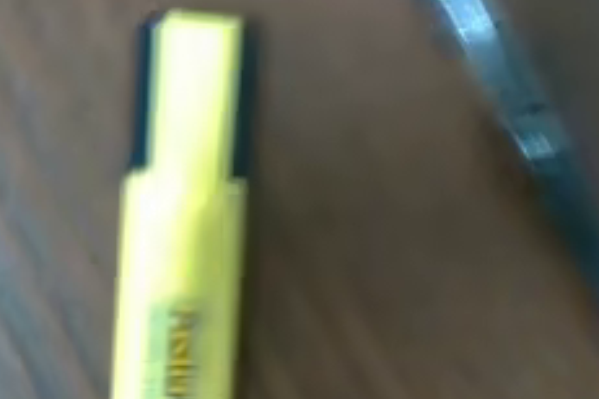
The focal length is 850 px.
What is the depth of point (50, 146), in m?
0.18
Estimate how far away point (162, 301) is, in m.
0.18
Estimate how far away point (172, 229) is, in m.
0.18
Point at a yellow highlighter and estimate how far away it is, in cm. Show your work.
Position in the image: (187, 167)
Edges: (119, 279), (236, 287)
Span in pixels = sqrt((236 - 119)^2 + (287 - 279)^2) = 117 px
True span: about 2.5 cm
Depth = focal length * true span / span in pixels = 850 * 2.5 / 117 = 18.2 cm
